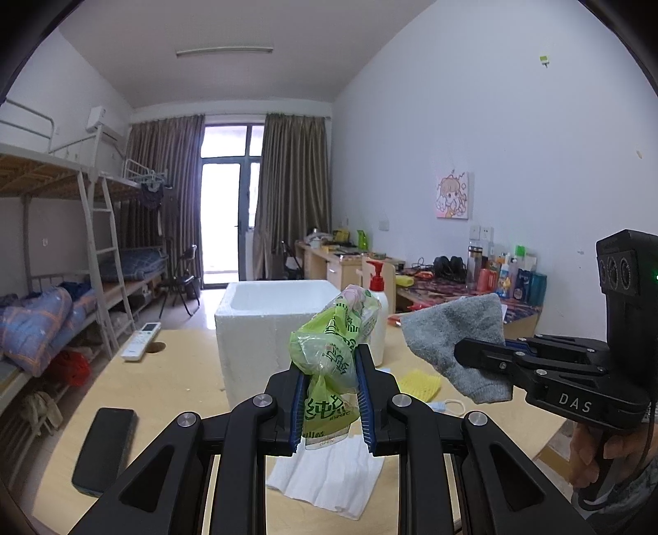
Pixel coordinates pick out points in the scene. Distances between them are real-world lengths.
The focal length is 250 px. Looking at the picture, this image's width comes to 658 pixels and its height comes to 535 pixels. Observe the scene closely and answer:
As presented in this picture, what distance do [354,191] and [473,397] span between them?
305.2cm

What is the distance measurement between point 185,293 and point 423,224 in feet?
9.872

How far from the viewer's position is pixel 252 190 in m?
3.536

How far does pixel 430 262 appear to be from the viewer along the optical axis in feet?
5.620

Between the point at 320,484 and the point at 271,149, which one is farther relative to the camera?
the point at 271,149

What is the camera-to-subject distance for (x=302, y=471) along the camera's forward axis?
23.2 centimetres

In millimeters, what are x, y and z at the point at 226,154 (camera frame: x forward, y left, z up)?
(3282, 1612, 2037)

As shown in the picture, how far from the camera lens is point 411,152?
178.7 centimetres

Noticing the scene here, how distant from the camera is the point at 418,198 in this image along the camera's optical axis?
1780 millimetres

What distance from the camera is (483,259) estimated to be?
3.655 ft

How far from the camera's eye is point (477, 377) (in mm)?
144

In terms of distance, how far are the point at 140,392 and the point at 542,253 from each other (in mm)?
1473

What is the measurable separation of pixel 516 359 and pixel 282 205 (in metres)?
3.733

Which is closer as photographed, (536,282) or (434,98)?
(536,282)

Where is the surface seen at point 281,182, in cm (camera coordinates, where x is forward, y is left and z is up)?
(346.6, 73.0, 152.2)

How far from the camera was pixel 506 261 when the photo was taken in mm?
1030

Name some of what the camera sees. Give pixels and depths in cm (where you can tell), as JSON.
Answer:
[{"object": "glass door", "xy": [225, 214]}, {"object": "cluttered desk", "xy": [465, 288], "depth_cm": 111.9}]

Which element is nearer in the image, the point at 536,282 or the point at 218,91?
the point at 536,282
